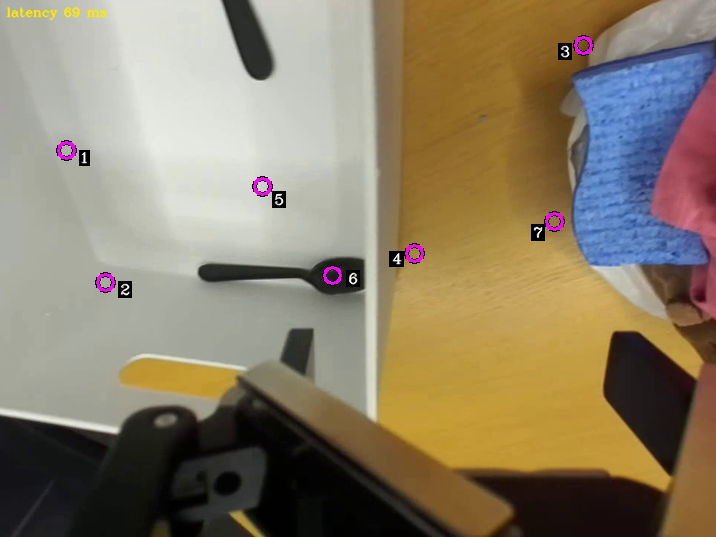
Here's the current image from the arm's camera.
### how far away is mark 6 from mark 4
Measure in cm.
7.0 cm

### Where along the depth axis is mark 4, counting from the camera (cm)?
42.4 cm

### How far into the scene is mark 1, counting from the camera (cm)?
42.6 cm

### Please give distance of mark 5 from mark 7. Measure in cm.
21.5 cm

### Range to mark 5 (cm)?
41.4 cm

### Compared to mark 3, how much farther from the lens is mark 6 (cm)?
12.8 cm

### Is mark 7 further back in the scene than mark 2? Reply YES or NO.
NO

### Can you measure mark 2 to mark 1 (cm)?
11.8 cm

